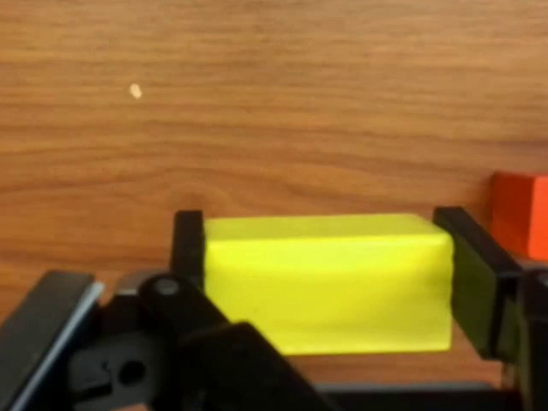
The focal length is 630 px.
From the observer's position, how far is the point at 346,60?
25.0 centimetres

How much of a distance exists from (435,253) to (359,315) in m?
0.024

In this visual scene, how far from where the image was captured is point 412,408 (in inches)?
3.73

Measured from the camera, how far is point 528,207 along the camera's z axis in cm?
23.3

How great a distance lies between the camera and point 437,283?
0.522 ft

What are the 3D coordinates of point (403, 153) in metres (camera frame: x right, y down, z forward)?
(0.051, -0.021, 0.257)

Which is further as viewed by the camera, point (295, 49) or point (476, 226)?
point (295, 49)

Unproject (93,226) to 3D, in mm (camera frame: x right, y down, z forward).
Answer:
(-72, 9, 248)

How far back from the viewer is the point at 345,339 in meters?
0.160

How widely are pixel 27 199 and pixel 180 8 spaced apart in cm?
9.7

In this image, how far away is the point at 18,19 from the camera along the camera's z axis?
235 millimetres

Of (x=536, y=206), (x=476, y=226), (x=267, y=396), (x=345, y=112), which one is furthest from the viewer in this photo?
(x=345, y=112)

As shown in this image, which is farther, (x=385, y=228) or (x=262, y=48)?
(x=262, y=48)

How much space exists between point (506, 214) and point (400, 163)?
4.4 centimetres

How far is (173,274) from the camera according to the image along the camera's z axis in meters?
0.125

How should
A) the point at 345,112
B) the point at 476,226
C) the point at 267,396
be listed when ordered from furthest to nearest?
1. the point at 345,112
2. the point at 476,226
3. the point at 267,396

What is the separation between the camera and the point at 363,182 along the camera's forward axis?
0.257m

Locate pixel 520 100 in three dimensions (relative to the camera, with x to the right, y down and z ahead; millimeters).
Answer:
(98, -42, 260)

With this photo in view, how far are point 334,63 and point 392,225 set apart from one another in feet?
0.337

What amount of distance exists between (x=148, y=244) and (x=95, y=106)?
0.059 metres

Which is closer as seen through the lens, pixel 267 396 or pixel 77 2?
pixel 267 396

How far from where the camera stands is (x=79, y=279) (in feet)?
0.387

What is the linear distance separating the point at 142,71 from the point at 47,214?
69mm
